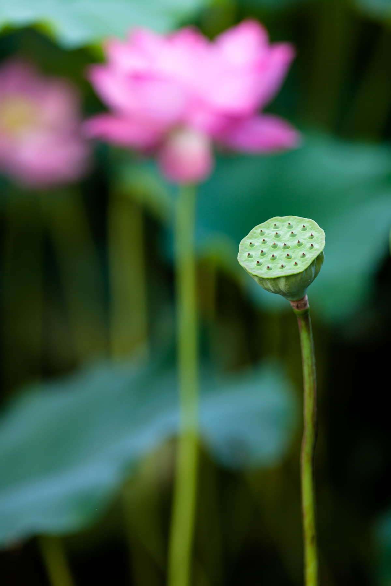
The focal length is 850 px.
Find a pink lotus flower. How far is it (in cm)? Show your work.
Location: (192, 95)
Edge pixels: (87, 122), (278, 88)
Span in pixels = √((278 - 87)² + (122 - 88)²) = 194 px
Real span ≈ 20.0 cm
Depth = focal length · real span / span in pixels = 850 · 20.0 / 194 = 87.6 cm
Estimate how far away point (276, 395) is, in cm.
118.2
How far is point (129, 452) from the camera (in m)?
0.977
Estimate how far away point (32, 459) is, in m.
1.176
